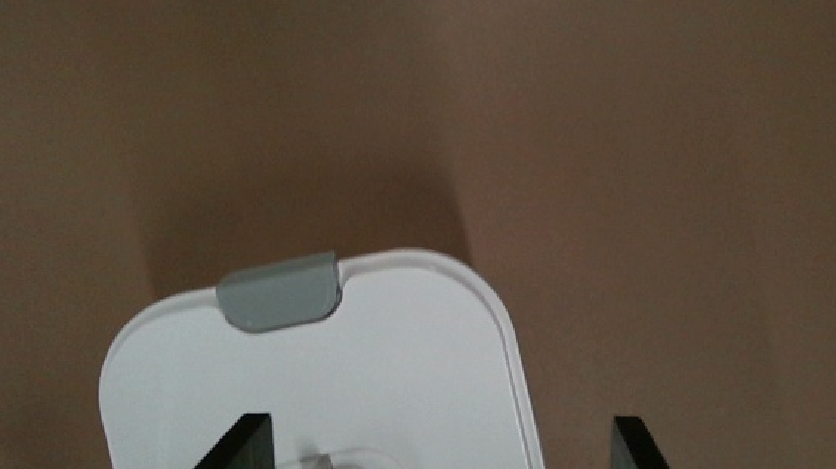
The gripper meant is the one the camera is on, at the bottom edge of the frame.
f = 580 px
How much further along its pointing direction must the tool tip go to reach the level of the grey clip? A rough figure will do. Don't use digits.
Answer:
Five inches
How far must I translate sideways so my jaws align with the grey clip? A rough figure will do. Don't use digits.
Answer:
Four inches to the left
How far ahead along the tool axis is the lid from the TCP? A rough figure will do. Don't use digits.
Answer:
Six inches
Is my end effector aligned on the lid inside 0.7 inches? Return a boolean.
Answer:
False
